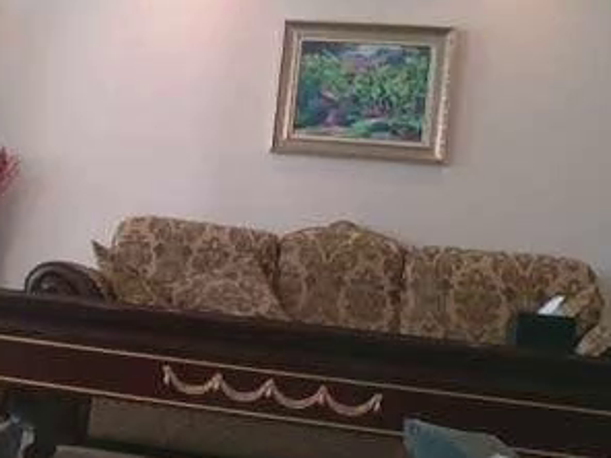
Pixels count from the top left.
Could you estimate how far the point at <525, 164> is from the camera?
I'd say 3.8 m.
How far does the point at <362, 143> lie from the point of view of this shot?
3.9 m from the camera.
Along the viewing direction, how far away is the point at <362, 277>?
Roughly 3.5 m.
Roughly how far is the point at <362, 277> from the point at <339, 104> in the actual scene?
Close to 0.9 m.
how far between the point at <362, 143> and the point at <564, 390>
2.4 m
